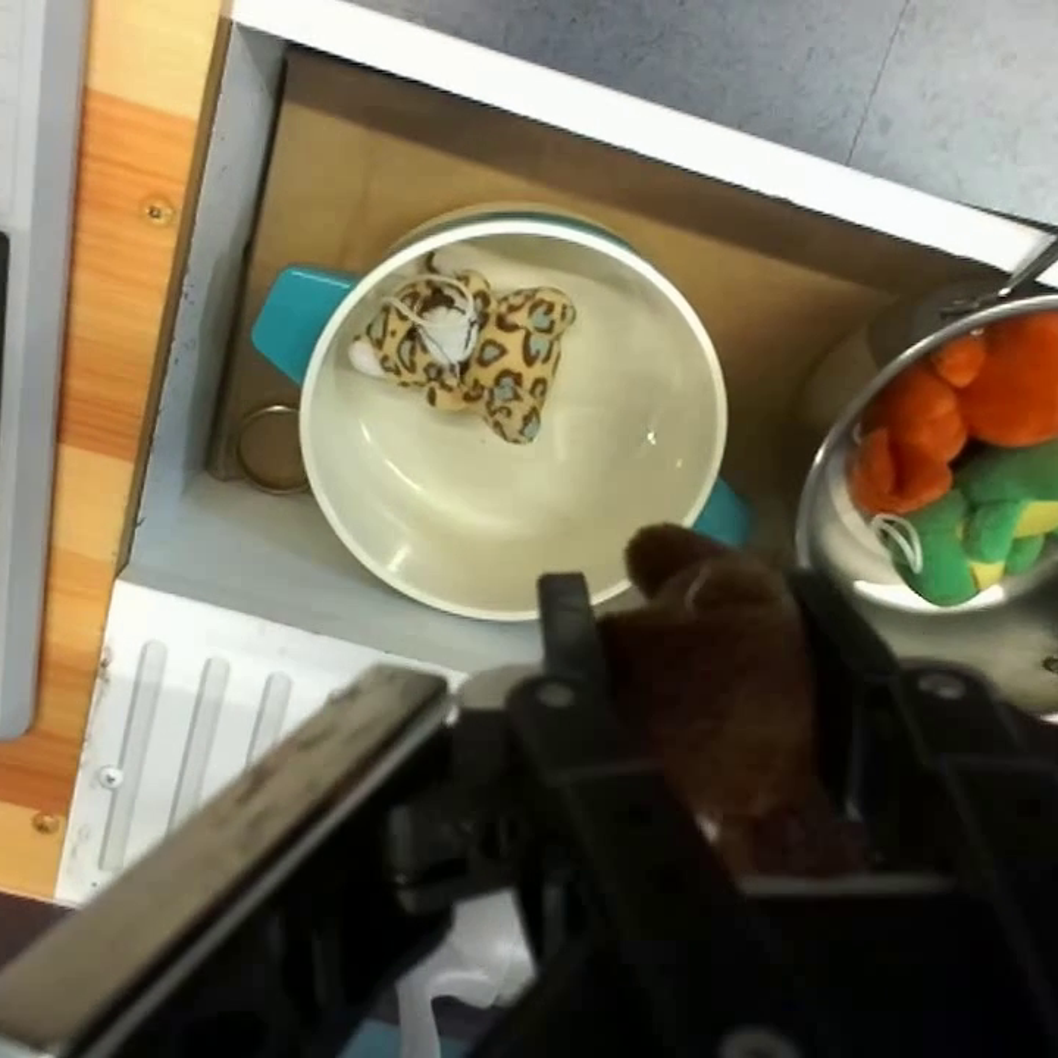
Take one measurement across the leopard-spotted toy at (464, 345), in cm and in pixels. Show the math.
True size ≈ 4.0 cm
Edge pixels: (436, 406), (491, 289)
Size in pixels = √((491 - 436)² + (406 - 289)²) = 129 px
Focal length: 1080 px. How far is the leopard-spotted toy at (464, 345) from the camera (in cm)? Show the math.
Distance from the camera = focal length × true size / size in pixels = 1080 × 4.0 / 129 = 33.5 cm
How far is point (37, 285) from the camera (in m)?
0.256
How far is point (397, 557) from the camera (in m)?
0.334
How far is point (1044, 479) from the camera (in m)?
0.313
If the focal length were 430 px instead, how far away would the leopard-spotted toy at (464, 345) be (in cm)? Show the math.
Distance from the camera = focal length × true size / size in pixels = 430 × 4.0 / 129 = 13.3 cm
